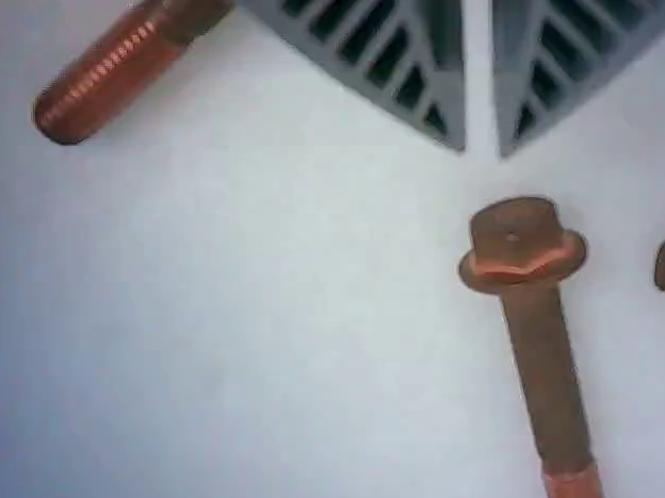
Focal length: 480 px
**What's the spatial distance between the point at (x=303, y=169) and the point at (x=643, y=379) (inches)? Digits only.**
6.6

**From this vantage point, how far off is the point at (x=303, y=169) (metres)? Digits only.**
0.189

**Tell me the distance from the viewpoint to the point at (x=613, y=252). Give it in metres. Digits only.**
0.186

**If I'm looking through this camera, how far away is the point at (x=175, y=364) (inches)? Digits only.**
9.2

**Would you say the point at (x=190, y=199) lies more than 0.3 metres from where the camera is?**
no

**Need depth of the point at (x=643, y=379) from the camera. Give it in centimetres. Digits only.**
20.5

